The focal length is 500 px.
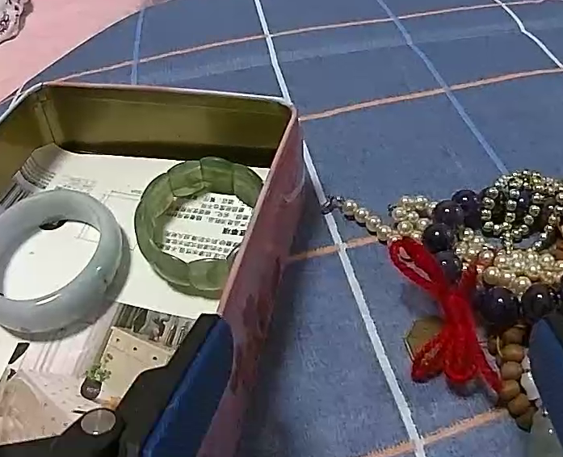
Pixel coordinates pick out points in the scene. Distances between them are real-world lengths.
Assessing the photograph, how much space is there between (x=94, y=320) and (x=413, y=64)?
0.755ft

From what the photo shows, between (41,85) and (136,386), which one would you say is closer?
(136,386)

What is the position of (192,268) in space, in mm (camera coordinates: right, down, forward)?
(-33, 15, 184)

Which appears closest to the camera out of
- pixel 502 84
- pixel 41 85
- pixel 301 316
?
pixel 301 316

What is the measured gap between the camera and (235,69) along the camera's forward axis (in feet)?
0.97

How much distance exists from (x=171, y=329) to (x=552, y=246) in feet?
0.52

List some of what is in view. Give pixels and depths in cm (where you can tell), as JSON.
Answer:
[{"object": "green stone bracelet", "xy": [201, 228]}, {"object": "pale jade bangle", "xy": [52, 261]}, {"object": "bed", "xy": [51, 41], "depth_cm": 69.9}, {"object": "pink tin box", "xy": [258, 305], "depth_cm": 16.8}]

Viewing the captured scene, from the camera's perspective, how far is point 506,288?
161 millimetres

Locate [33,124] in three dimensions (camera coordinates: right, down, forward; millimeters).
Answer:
(-134, -51, 238)

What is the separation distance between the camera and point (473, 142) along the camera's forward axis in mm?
241

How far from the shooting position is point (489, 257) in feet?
0.59

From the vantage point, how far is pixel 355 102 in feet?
0.88

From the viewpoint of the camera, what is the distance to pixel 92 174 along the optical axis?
0.806 feet

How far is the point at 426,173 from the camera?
23.1cm

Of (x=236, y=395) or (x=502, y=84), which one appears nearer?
(x=236, y=395)

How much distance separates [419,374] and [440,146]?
126 mm

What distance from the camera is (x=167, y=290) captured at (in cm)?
19.6

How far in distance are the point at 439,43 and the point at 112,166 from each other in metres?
0.22
